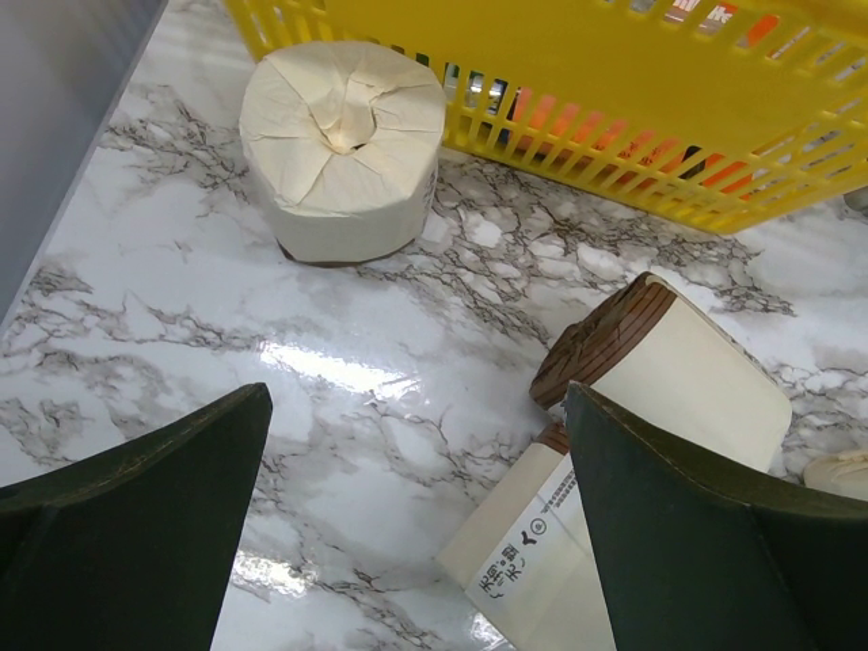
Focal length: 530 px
Is the statement 'the roll is to the right of the gripper, as the camera sees it' false or true?
false

Which side edge of the image, right or left, would the yellow basket at x=724, y=129 reach if pushed sideways along the longest route out?
left

From the camera's point of view, which way should the gripper move to reach the roll, left or right?
left

